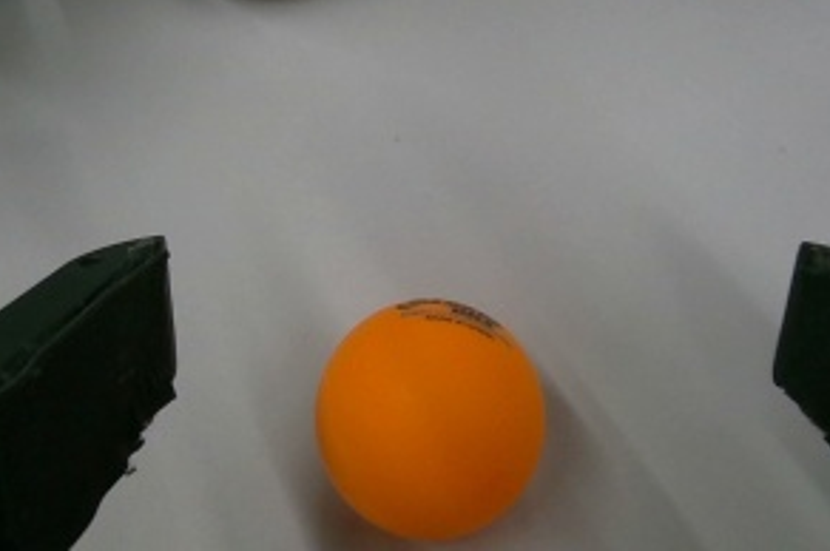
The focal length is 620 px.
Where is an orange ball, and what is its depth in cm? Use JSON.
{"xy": [430, 424], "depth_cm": 9.3}
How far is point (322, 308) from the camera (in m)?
0.145
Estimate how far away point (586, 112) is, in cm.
17.7
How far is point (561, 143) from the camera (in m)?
0.170
